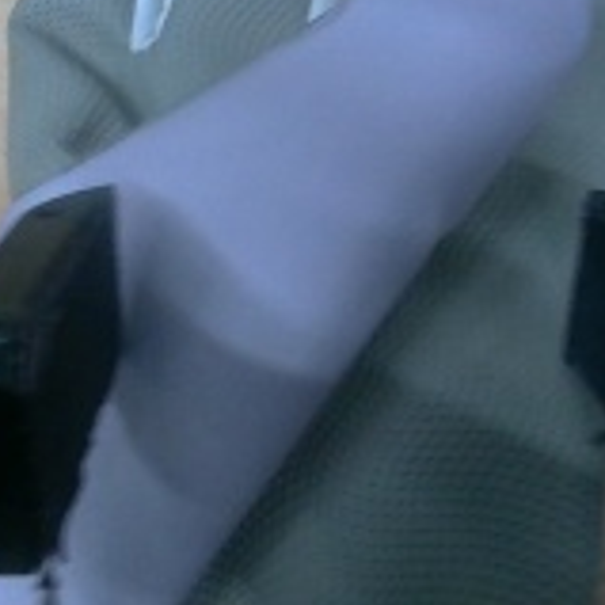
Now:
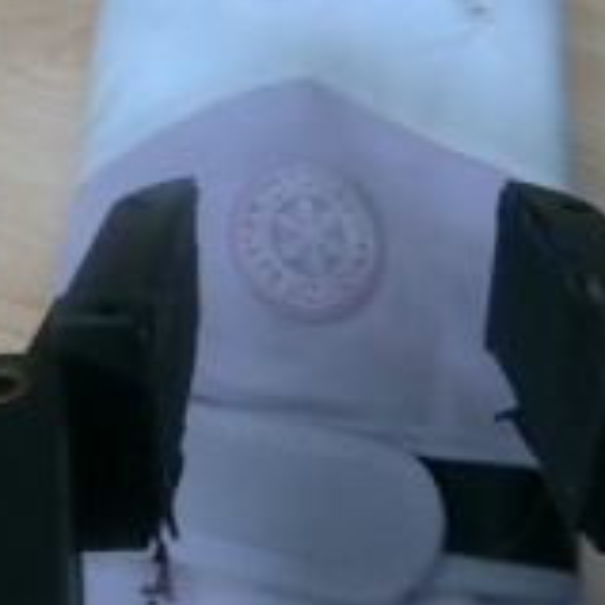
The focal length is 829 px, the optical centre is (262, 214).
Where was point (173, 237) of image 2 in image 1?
on the gripper
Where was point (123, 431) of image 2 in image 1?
on the gripper
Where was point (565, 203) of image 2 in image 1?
on the gripper
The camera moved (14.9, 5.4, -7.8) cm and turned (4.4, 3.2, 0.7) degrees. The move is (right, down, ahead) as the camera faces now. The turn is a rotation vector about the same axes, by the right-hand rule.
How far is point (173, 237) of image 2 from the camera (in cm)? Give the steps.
Same point in image 1: it moves with the camera, so can't triangulate
Depth by eye ≈ 9.2 cm
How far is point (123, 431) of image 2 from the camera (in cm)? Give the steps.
Same point in image 1: it moves with the camera, so can't triangulate
Depth by eye ≈ 7.7 cm
